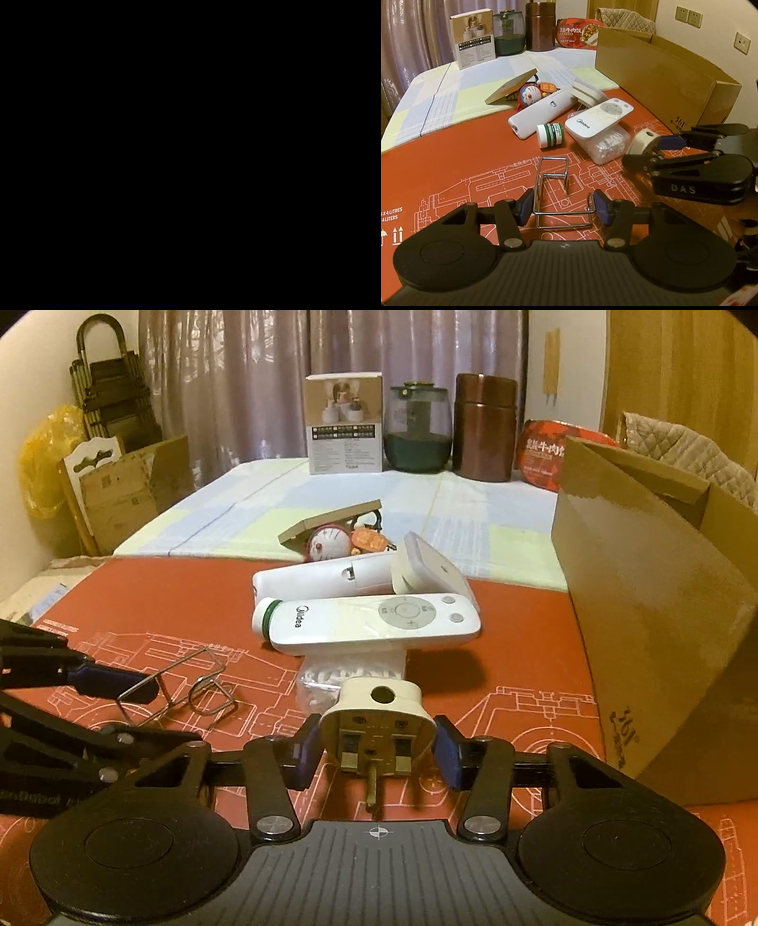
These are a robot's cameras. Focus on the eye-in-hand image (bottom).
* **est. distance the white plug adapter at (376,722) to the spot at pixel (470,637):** 8.7 cm.
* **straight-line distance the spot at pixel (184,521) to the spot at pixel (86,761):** 46.5 cm.
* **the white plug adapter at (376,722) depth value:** 12.1 cm.
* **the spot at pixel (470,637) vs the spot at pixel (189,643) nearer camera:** The spot at pixel (470,637).
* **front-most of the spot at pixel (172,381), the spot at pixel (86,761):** The spot at pixel (86,761).
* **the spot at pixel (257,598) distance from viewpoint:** 26.9 cm.
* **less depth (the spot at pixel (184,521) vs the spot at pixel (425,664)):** The spot at pixel (425,664).
